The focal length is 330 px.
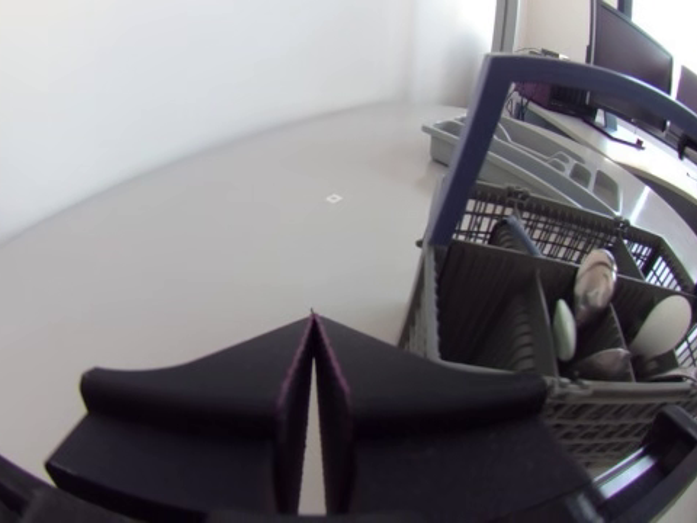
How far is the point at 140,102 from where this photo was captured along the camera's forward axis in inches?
15.15

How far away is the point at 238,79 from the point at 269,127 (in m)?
0.126

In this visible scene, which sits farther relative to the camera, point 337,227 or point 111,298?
point 337,227

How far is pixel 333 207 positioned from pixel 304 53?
1.308 ft

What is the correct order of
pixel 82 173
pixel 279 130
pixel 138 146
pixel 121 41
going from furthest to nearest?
pixel 279 130 > pixel 138 146 > pixel 82 173 > pixel 121 41

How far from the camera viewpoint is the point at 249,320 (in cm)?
25.7

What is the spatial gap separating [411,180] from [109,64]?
482 millimetres

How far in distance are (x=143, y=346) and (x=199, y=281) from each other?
0.085m

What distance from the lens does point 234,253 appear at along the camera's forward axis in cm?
31.7

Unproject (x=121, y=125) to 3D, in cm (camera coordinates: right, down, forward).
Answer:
(-34.0, -20.2, 37.9)

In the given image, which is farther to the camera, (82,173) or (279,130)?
(279,130)

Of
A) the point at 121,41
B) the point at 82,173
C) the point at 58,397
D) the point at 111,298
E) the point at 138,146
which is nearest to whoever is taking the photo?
the point at 58,397

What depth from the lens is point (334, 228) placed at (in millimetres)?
360

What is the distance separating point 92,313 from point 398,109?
78.3 centimetres

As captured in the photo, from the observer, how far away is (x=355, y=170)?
0.475m

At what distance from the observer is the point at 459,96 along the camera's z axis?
45.64 inches

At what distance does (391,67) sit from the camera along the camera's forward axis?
0.782 meters

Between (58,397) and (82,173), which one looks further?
(82,173)

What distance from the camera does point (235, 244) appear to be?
0.328 metres

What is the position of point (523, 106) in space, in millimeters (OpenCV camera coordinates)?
(809, -668, 1214)

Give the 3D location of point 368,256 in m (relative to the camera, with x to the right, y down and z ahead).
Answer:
(0.020, -0.005, 0.328)

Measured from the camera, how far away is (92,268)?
0.278 meters
